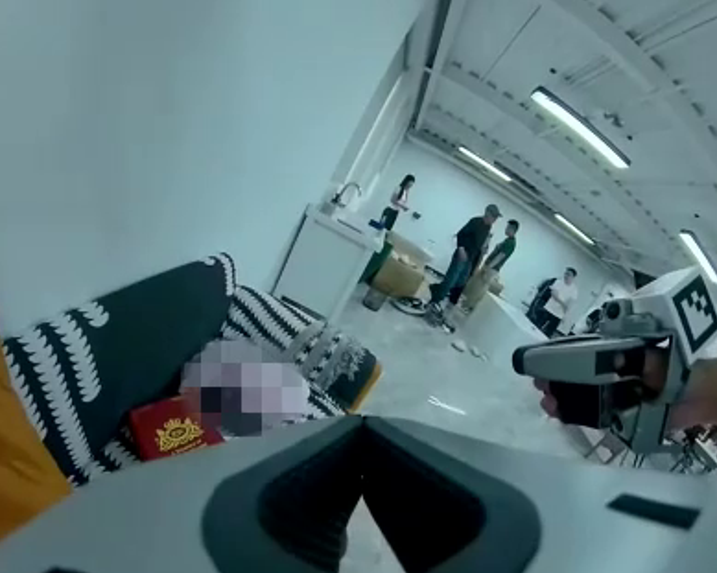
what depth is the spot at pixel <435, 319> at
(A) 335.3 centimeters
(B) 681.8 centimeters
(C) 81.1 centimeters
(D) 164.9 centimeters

(A) 335.3 centimeters

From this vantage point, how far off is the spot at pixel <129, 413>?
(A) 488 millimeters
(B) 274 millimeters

(A) 488 millimeters

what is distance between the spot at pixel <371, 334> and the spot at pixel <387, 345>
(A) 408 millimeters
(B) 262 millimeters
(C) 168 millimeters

(C) 168 millimeters

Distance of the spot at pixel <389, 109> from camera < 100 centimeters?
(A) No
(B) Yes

(A) No

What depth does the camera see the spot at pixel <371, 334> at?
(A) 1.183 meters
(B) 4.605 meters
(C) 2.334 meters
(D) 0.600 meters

(C) 2.334 meters

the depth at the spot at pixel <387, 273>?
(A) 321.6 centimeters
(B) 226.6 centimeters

(A) 321.6 centimeters

